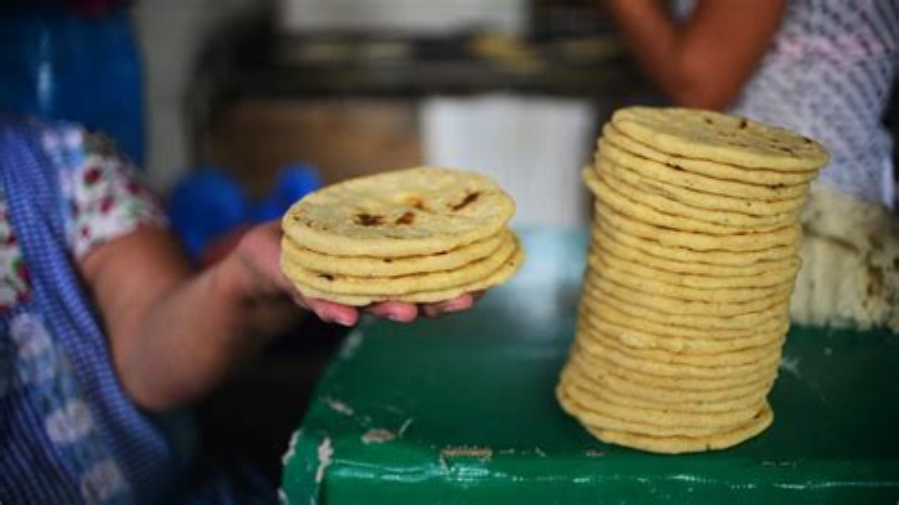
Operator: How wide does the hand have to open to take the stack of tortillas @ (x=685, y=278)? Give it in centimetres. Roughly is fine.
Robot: About 12 centimetres, judging by the image.
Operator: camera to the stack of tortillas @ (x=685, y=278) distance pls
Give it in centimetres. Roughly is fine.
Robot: It's about 86 centimetres away.
